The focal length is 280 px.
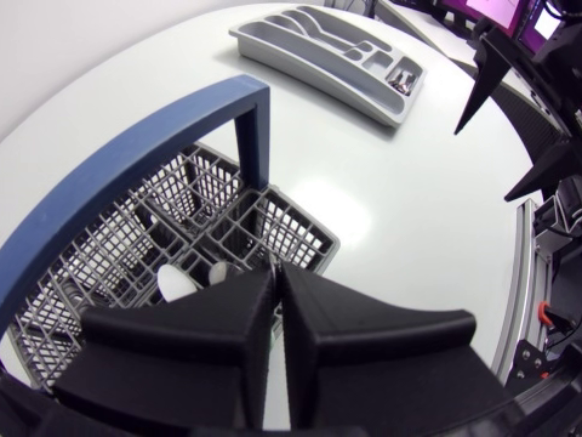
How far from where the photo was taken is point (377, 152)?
39.4cm

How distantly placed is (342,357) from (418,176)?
40.3 centimetres

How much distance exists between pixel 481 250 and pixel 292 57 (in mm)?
431

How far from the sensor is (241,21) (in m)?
0.560

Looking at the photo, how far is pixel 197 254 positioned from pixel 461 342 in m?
0.145

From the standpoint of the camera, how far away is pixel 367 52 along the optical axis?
1.542ft

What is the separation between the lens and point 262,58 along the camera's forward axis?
1.467 feet

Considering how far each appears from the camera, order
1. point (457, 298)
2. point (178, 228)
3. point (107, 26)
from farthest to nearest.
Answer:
point (107, 26) → point (457, 298) → point (178, 228)

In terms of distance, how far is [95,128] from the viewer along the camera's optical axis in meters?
0.336

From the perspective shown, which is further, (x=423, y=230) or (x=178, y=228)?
(x=423, y=230)

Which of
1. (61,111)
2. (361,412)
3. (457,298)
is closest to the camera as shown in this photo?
(361,412)

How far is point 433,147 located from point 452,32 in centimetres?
103.9

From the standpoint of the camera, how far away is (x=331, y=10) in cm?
69.5

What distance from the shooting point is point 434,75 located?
580 millimetres

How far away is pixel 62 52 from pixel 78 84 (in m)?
0.084

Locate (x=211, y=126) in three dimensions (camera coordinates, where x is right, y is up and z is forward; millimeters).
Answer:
(-29, 34, 95)

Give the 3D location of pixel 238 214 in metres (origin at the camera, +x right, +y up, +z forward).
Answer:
(-0.034, 0.003, 0.174)

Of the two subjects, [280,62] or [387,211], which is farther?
[280,62]

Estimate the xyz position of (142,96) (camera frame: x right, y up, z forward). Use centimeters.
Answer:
(-25.0, 20.2, 38.1)

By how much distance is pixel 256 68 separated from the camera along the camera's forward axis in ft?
1.491

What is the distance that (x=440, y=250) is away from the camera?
33.0 cm

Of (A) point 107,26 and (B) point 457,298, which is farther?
(A) point 107,26

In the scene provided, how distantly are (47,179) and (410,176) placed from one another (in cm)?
54.4
